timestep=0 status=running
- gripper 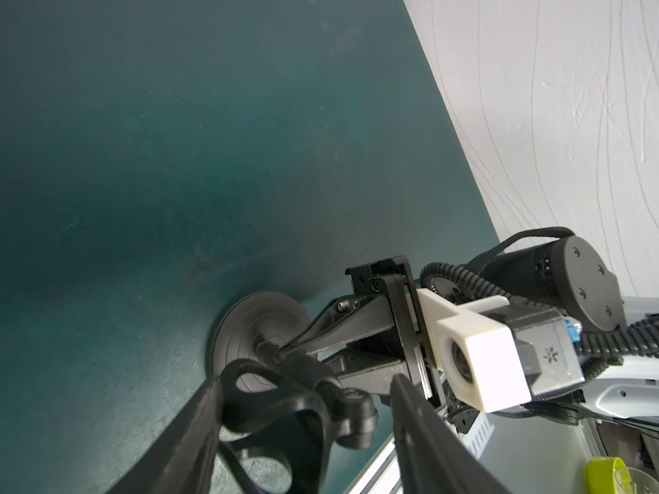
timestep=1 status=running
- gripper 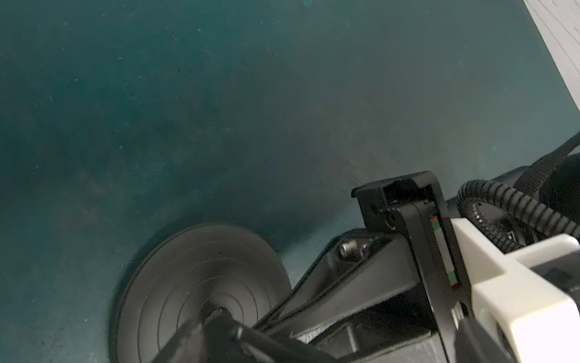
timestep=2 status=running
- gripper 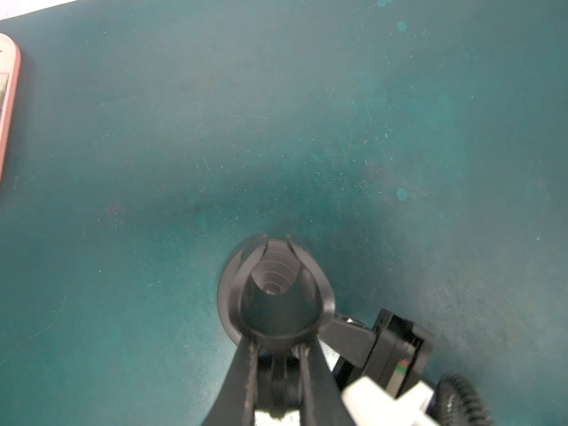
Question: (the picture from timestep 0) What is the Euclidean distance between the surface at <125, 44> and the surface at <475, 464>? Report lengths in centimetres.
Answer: Roughly 37 cm in a straight line.

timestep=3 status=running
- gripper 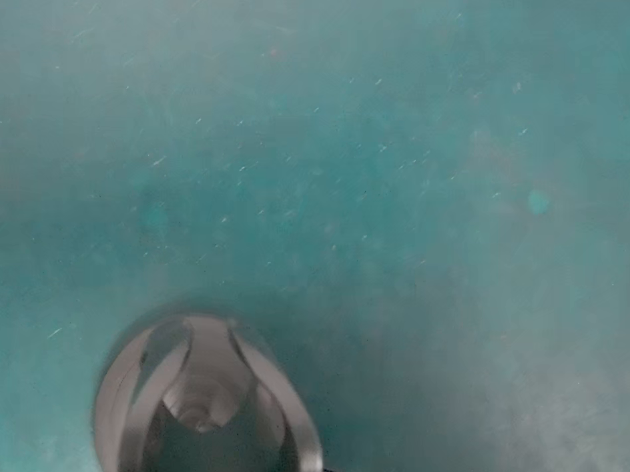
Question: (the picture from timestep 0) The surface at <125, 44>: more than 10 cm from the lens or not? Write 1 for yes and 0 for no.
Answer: 1

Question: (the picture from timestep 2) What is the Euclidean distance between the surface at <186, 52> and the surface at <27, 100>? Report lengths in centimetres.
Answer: They're about 21 cm apart.

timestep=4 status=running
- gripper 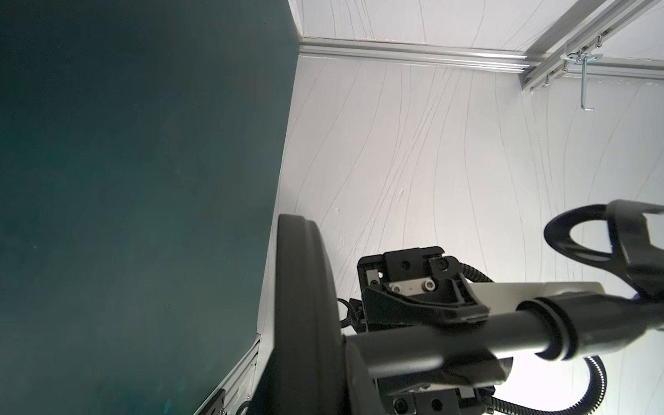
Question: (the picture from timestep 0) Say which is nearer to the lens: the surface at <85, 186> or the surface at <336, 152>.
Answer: The surface at <85, 186> is closer to the camera.

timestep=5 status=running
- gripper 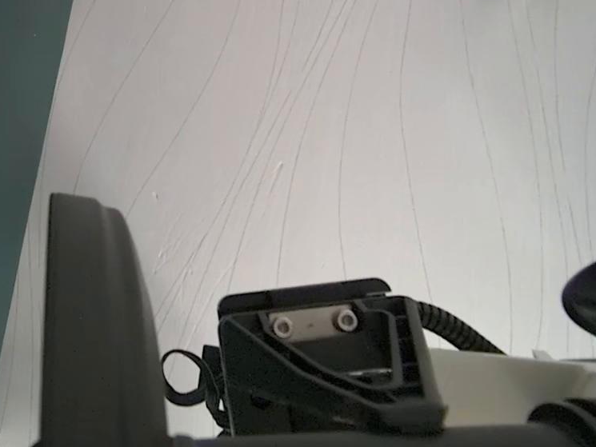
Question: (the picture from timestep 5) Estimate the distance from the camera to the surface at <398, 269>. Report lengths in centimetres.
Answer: The camera is 75 cm from the surface at <398, 269>.

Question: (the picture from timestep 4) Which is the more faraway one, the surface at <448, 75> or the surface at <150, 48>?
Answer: The farther one is the surface at <448, 75>.

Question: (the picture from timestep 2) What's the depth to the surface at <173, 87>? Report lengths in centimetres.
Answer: The surface at <173, 87> sits about 30 cm away.

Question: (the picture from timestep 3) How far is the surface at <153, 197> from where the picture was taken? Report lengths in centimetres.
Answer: 26 cm or so.

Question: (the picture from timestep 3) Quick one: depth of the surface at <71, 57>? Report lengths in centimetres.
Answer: Estimated at 26 cm.

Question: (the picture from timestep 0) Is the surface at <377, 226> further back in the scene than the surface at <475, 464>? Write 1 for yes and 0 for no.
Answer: 1

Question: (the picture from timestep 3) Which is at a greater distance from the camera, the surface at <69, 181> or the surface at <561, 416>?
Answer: My answer is the surface at <561, 416>.

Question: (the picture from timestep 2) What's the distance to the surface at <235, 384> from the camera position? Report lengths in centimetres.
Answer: Looks like 6 cm.

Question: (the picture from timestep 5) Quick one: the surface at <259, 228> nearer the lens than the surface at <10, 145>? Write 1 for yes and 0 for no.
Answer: 0

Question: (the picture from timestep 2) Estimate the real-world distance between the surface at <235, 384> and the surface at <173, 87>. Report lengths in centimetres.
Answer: The distance is about 33 cm.

